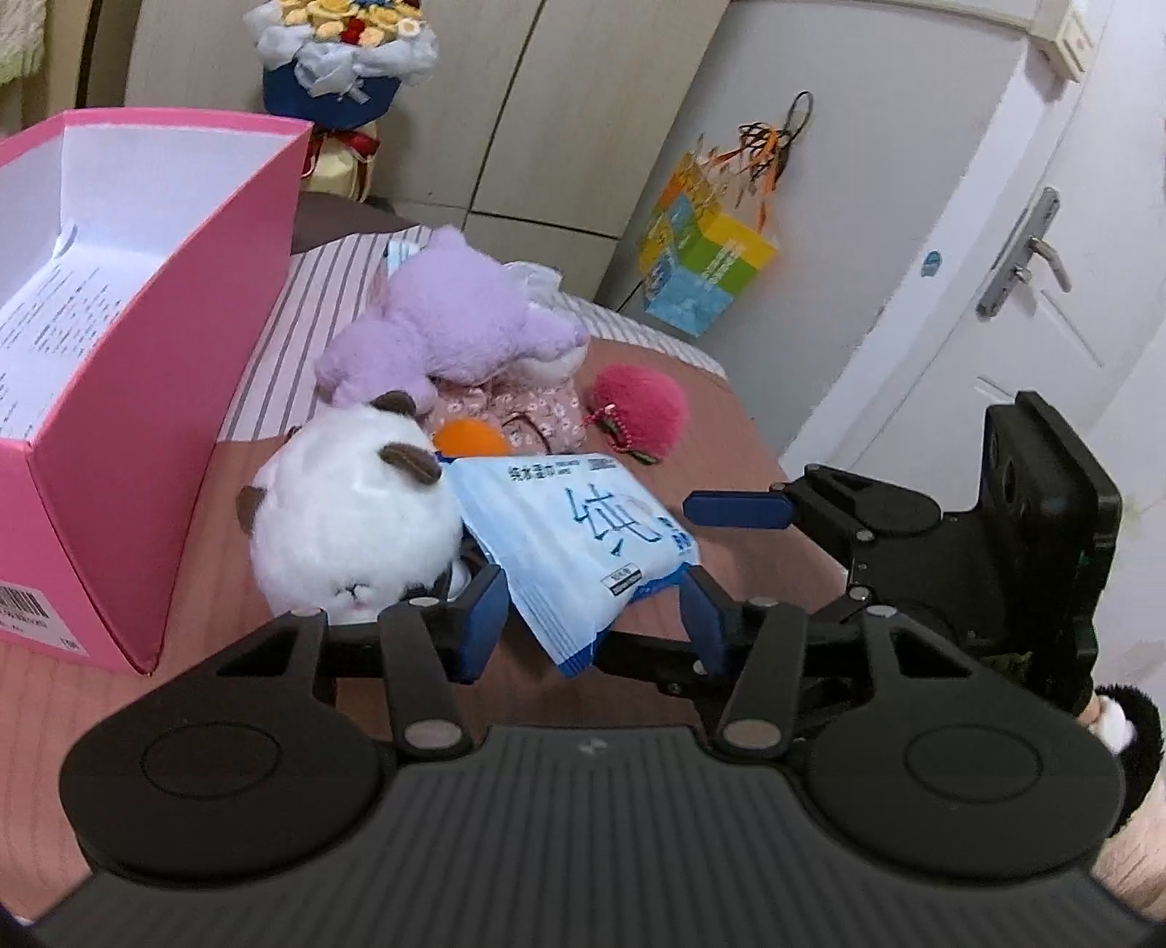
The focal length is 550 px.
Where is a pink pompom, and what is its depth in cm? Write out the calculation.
Pixel: (641, 406)
Opposite edges: (590, 392), (684, 428)
Size in the image = sqrt((684 - 590)**2 + (428 - 392)**2) = 101 px
True size ~ 5.9 cm
Distance = focal length * true size / size in the image = 550 * 5.9 / 101 = 32.1 cm
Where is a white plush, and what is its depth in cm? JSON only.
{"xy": [346, 528], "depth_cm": 14.1}
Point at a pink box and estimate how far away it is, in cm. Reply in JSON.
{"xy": [147, 225], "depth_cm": 25.1}
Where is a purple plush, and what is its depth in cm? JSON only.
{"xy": [451, 317], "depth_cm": 22.9}
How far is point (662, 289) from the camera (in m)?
0.77
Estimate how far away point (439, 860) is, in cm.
4.0
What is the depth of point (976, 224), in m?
0.50
